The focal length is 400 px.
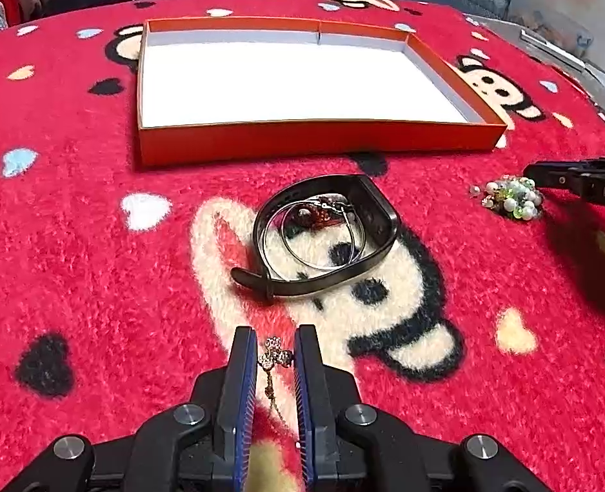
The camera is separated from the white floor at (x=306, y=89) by 32.5 cm.
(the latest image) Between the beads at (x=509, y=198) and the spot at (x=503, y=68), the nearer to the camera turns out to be the beads at (x=509, y=198).
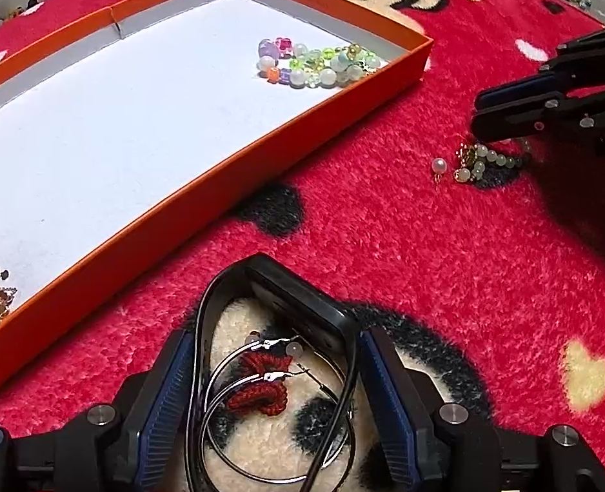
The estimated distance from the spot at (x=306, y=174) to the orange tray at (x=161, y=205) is 7.4 cm.
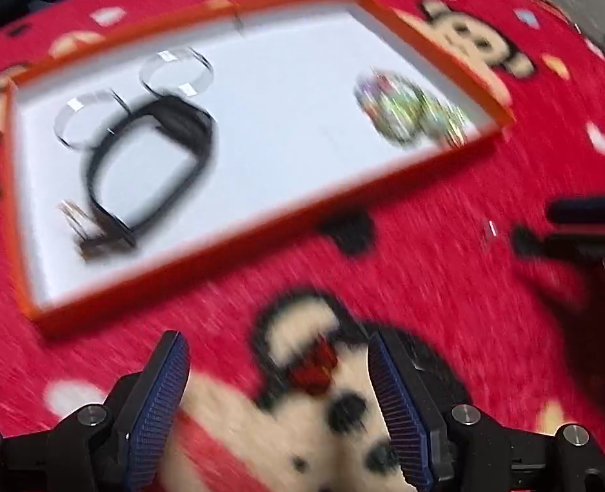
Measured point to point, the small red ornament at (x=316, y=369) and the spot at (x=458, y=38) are 32.9 cm apart.
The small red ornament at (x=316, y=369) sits 16.1 cm from the camera.
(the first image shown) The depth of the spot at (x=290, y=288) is 19.1 cm.
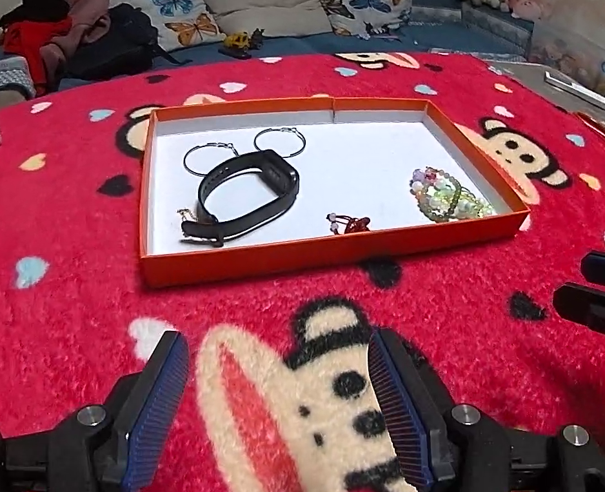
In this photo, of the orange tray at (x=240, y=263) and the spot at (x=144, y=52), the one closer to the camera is the orange tray at (x=240, y=263).
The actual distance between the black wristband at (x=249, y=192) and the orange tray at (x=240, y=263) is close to 8.8 cm.
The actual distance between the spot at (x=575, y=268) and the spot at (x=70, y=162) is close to 47.7 cm.
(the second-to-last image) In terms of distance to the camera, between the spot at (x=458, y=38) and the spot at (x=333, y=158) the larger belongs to the spot at (x=458, y=38).
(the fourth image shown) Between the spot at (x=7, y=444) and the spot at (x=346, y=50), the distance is 173.6 cm.
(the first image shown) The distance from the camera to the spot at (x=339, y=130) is 25.7 cm.
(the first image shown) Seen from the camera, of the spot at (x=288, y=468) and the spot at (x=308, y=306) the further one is the spot at (x=308, y=306).
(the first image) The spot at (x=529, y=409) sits 17.5 cm from the camera.
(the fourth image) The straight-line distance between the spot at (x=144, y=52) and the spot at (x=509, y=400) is 144.1 cm.
